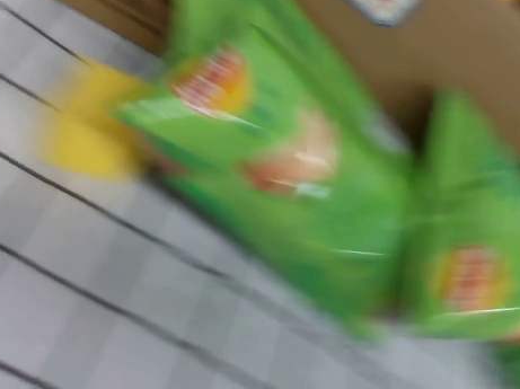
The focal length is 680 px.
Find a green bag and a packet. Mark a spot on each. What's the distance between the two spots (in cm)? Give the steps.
Green bag: at (287, 155), depth ≈ 28.9 cm
Packet: at (490, 233), depth ≈ 35.6 cm
Gap in the image plane ≈ 11.0 cm
Depth gap = 35.6 - 28.9 = 6.7 cm
Distance = √(gap in the image plane² + depth gap²) = √(11.0² + 6.7²) = 12.9 cm
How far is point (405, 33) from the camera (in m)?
0.376
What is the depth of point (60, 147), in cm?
29.3
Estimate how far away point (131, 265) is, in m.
0.295
